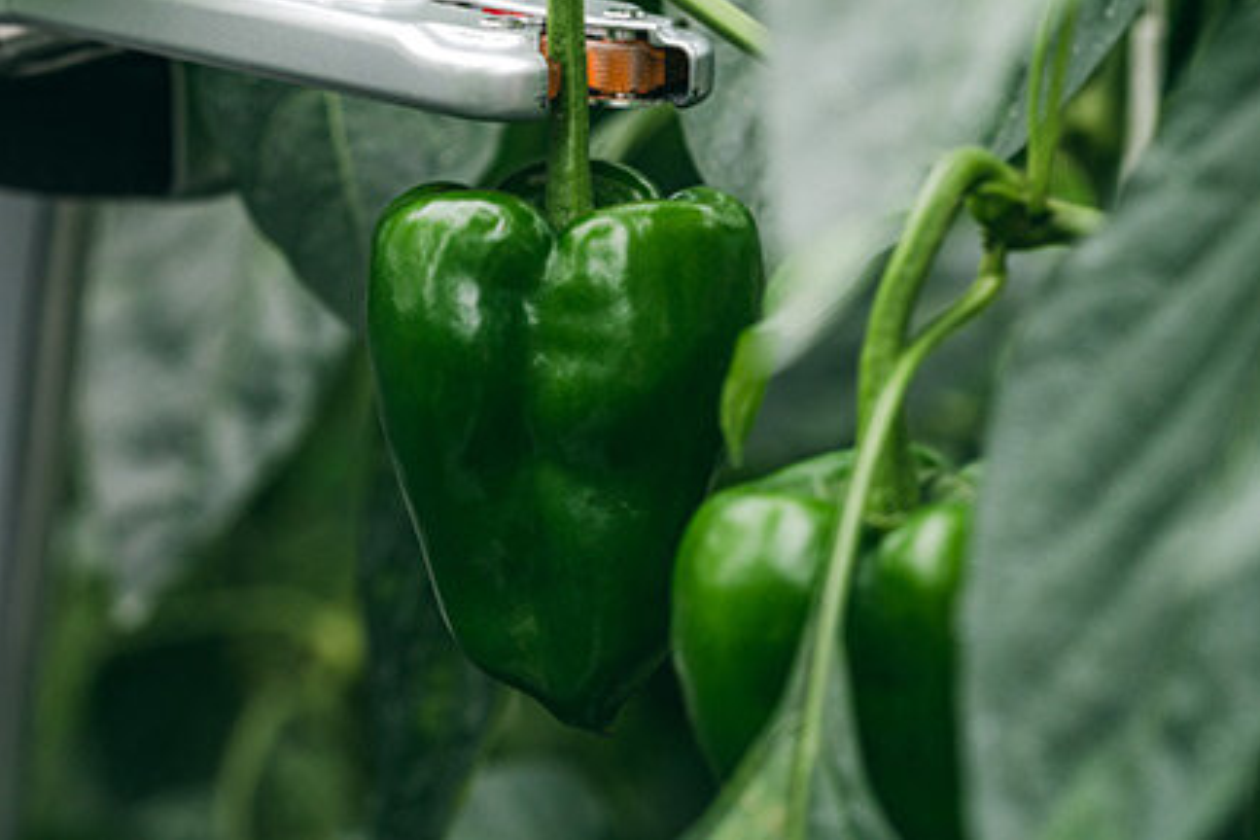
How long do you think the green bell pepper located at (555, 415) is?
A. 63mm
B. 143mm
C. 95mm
C
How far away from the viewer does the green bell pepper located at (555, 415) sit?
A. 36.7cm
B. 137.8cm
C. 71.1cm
C
